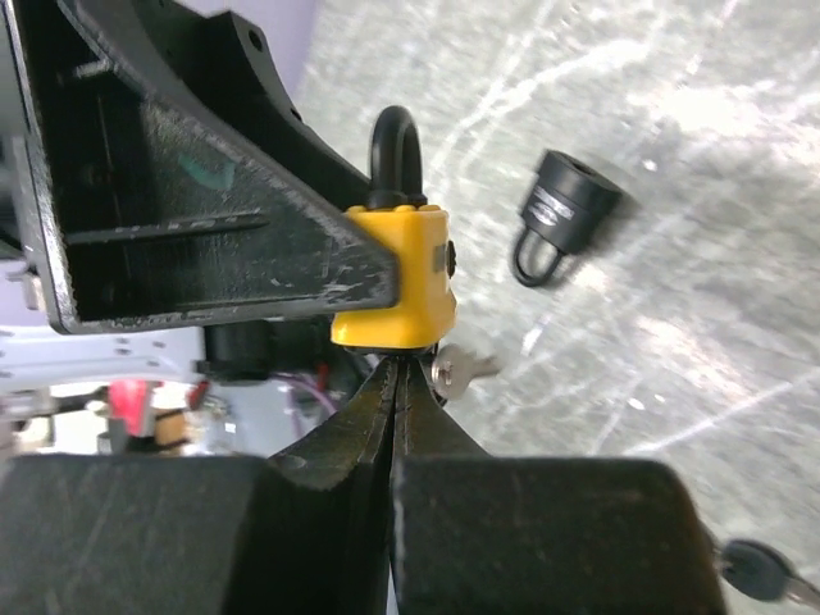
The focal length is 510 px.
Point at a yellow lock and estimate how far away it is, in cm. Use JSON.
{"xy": [414, 231], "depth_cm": 12.3}
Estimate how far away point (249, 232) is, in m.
0.124
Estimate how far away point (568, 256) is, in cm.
34.1
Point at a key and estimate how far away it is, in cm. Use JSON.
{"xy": [756, 569], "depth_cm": 24.6}
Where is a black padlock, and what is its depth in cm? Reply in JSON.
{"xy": [573, 197], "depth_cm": 30.7}
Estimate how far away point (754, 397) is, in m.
0.254
